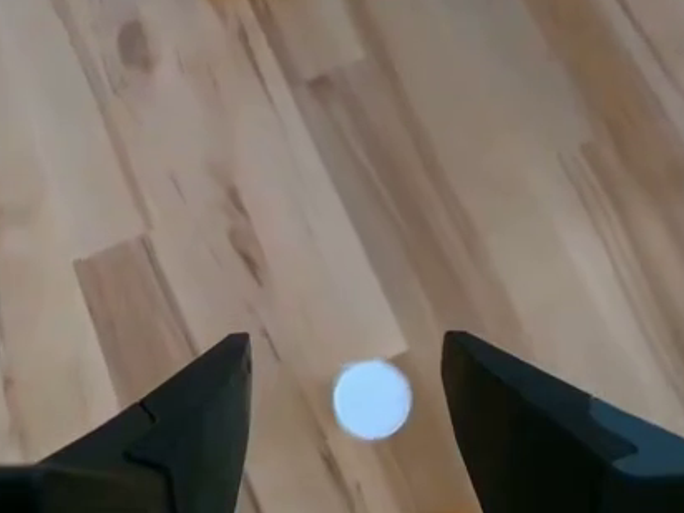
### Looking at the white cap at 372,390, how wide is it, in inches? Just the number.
1.0

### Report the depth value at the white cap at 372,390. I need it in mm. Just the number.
180

